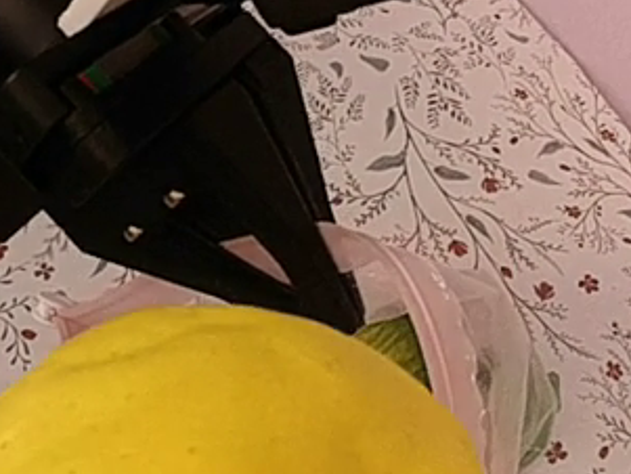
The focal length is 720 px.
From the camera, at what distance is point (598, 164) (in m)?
0.606

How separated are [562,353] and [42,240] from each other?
1.290 feet

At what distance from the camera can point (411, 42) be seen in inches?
27.17

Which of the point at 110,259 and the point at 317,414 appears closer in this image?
the point at 317,414

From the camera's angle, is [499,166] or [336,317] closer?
[336,317]

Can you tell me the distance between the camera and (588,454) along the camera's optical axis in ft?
1.457

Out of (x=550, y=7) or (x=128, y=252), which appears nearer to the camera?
(x=128, y=252)

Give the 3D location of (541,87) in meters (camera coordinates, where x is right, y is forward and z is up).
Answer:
(0.223, 0.663, 0.140)

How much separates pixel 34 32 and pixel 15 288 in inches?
15.00

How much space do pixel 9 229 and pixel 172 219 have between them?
0.046 m

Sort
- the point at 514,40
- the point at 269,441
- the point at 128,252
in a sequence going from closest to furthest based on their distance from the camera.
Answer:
the point at 269,441 < the point at 128,252 < the point at 514,40

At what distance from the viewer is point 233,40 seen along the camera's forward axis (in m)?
0.166

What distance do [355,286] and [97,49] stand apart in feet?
0.300

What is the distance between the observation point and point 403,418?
7.0 centimetres

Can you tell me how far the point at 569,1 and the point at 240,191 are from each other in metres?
0.631

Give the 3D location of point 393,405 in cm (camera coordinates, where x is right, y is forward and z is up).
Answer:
(0.8, 7.0, -1.7)

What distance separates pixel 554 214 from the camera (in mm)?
568

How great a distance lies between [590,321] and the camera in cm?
50.7

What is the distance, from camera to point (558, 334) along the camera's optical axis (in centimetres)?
49.9

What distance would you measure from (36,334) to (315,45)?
1.263ft

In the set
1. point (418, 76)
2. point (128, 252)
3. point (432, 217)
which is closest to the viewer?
point (128, 252)

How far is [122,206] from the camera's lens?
0.172 m

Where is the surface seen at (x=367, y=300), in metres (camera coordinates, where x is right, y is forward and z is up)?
(0.014, 0.192, -0.017)
